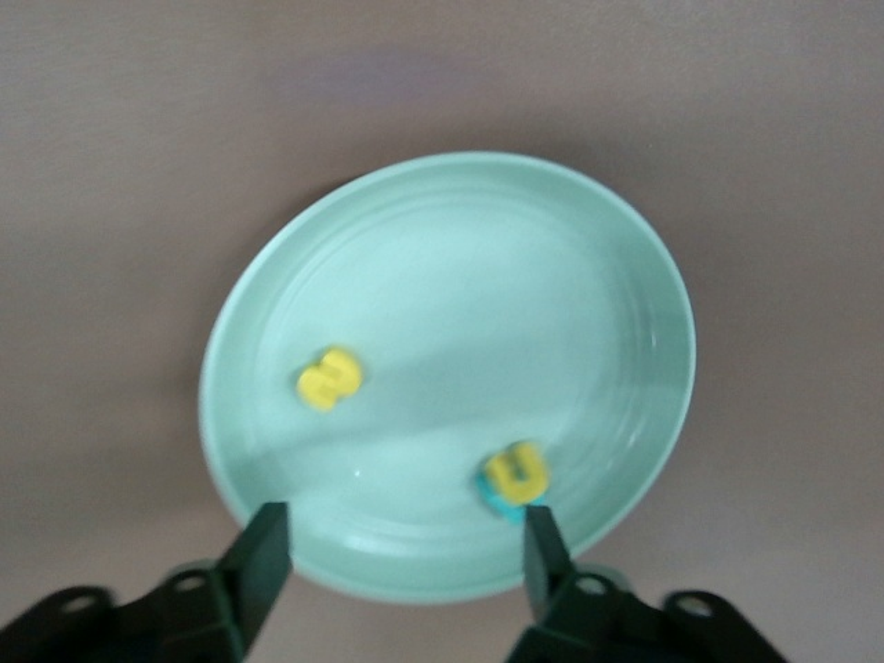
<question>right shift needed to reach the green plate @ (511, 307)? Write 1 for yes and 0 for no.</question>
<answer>1</answer>
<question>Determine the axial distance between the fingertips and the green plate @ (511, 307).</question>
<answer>2.6 inches</answer>
